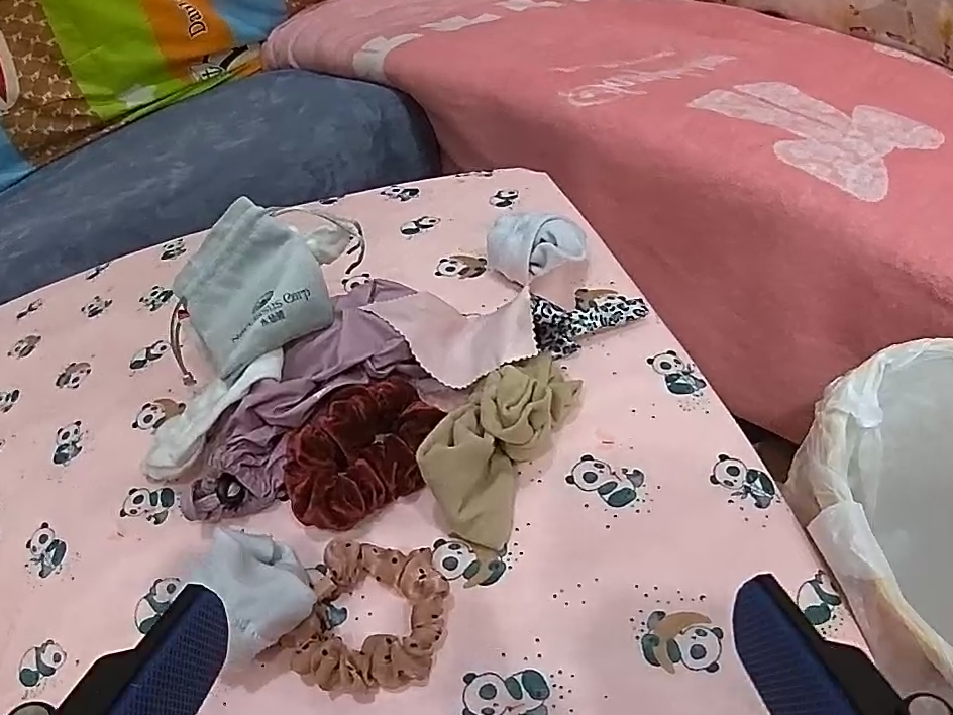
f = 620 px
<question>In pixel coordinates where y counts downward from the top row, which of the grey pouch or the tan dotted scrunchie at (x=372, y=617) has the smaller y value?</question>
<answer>the grey pouch</answer>
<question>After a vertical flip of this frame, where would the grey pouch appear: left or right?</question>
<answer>left</answer>
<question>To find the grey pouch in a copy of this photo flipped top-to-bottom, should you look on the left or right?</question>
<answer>left</answer>
